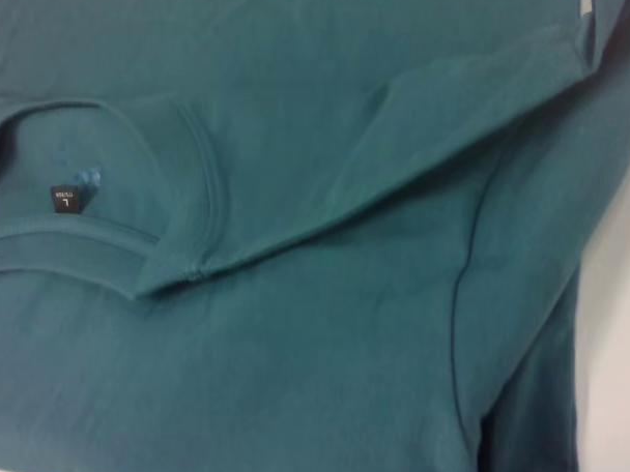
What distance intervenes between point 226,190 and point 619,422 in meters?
0.185

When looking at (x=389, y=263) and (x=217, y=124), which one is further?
(x=217, y=124)

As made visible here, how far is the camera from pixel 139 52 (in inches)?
13.76

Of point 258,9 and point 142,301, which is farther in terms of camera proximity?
point 258,9

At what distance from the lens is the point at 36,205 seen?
0.335 m

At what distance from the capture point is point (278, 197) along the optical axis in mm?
285

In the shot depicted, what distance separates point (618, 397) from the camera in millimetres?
197

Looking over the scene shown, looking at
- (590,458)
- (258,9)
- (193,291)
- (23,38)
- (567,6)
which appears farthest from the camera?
(23,38)

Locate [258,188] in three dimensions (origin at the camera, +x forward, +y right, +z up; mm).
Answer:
(290, -26, 22)

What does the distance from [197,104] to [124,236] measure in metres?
0.076

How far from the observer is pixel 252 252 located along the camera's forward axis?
278 mm

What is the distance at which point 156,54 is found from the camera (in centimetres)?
34.4

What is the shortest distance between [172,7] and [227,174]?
0.393 feet

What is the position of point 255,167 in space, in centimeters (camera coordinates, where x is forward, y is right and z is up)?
(29.4, -2.8, 3.2)

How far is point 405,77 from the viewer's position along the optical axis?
0.277 metres

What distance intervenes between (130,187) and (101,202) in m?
0.019

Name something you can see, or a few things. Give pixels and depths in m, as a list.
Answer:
- neck tag (69, 198): 0.327 m

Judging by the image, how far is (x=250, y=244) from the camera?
280mm
